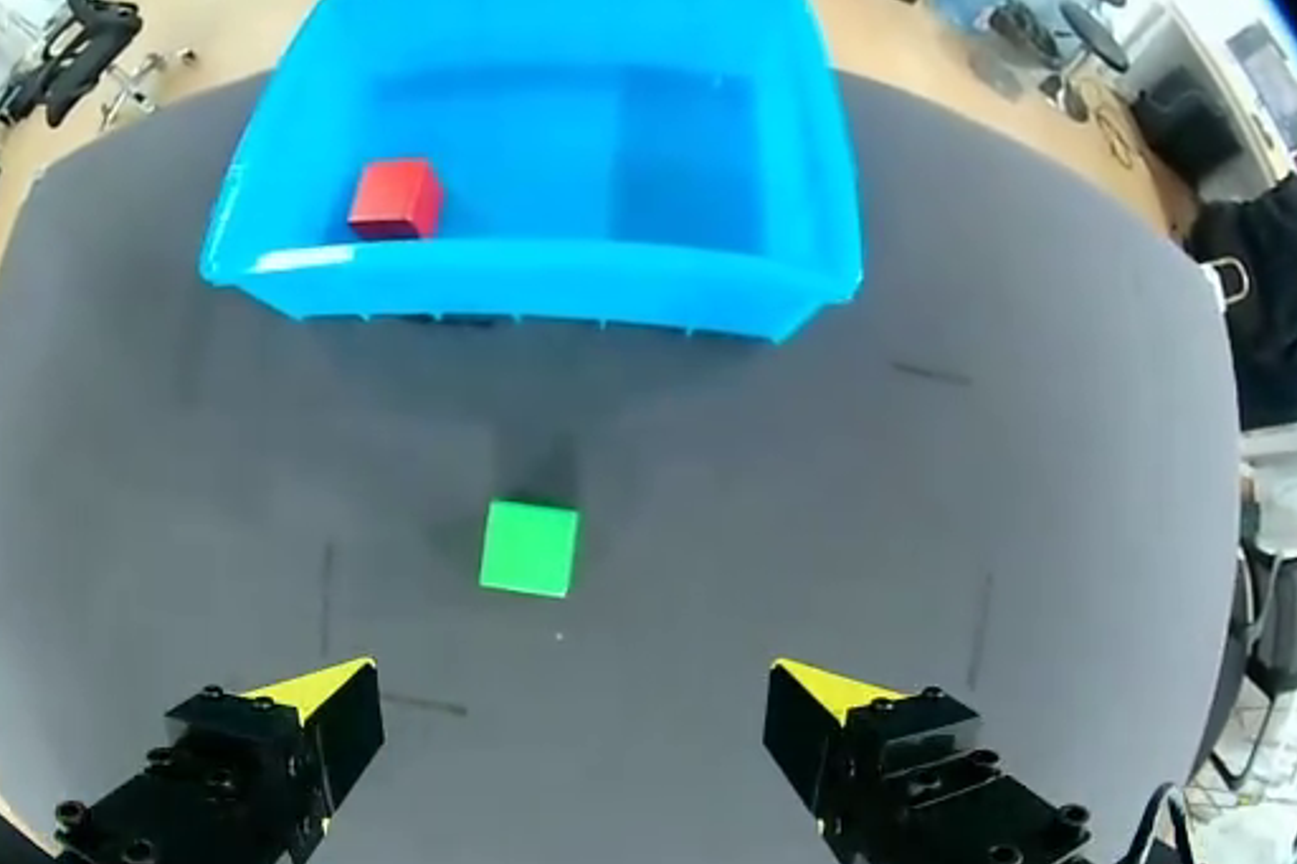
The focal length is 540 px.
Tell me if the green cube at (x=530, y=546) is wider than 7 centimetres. nope
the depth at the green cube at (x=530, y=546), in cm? 18 centimetres
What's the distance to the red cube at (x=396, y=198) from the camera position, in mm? 185 millimetres
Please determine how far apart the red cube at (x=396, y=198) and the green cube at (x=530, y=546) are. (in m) 0.15 metres
